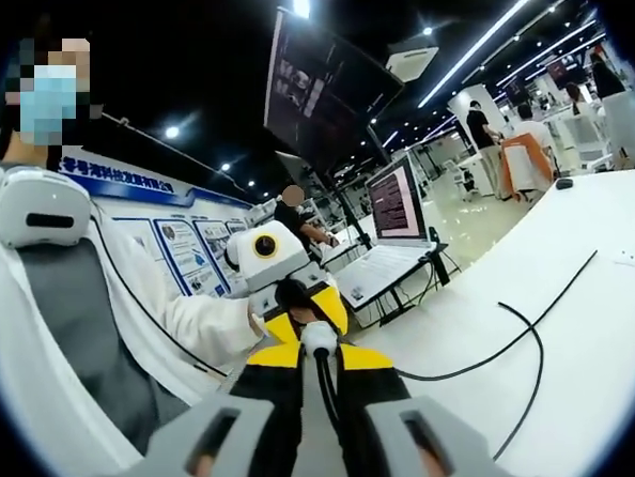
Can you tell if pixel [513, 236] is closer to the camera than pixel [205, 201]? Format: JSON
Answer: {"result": true}
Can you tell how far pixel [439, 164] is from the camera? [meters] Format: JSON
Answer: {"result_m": 4.61}
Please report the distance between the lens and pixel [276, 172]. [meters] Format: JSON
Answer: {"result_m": 4.67}
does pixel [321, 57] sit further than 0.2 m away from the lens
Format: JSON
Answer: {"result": true}
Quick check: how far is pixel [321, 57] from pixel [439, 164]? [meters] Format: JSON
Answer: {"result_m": 5.29}
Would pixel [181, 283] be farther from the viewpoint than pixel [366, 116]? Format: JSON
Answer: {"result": true}
